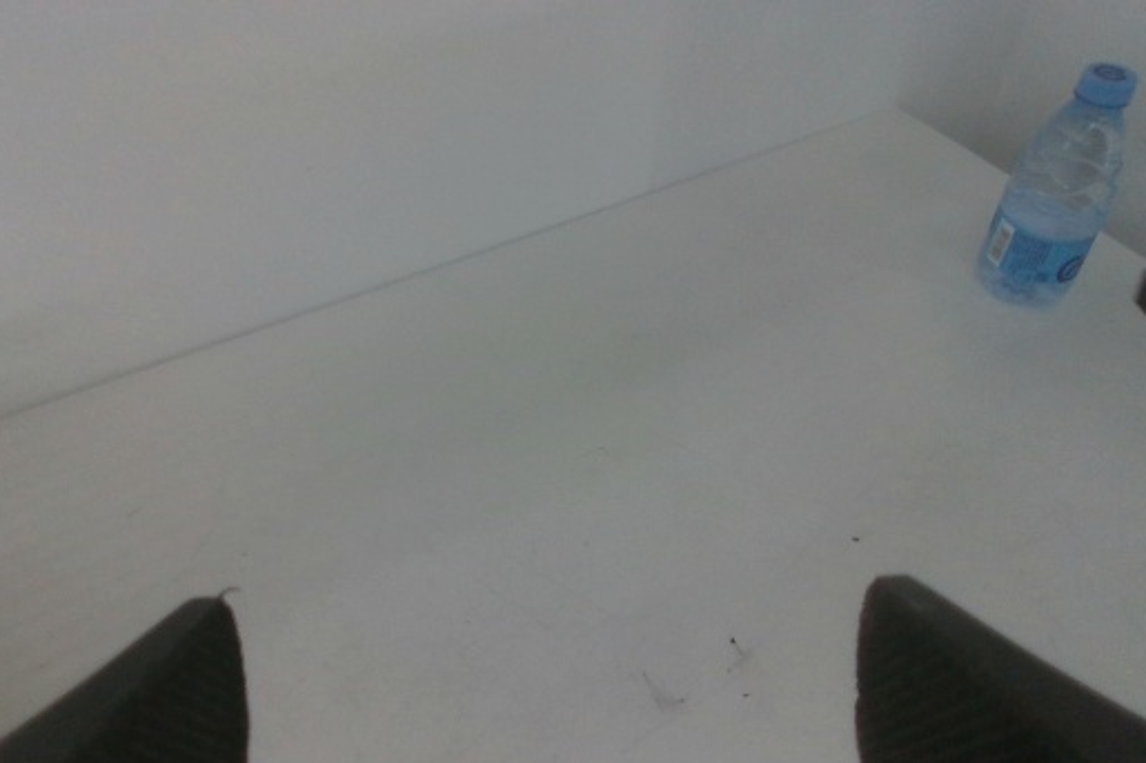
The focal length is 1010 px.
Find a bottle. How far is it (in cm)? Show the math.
Position in the image: (1055, 190)
Edge pixels: (1015, 302), (1112, 65)
Span in pixels = √((1112 - 1015)² + (302 - 65)²) = 256 px
True span ≈ 15.8 cm
Distance = focal length × true span / span in pixels = 1010 × 15.8 / 256 = 62.3 cm
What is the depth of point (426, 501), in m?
0.600
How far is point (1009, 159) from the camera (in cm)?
98.2
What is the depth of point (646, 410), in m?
0.648
